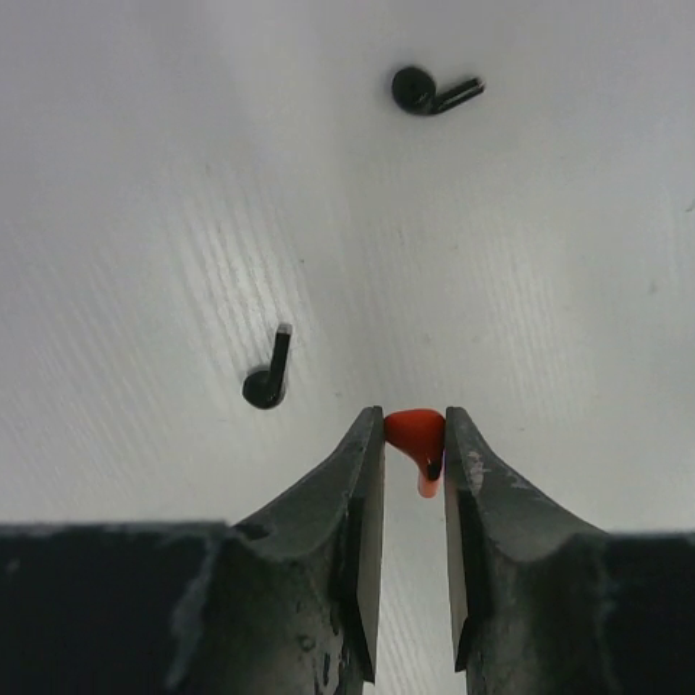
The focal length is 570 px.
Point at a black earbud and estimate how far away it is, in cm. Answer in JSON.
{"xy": [416, 94], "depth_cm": 19.4}
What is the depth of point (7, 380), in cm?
21.3
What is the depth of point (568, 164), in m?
0.21
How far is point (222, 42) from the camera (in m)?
0.18
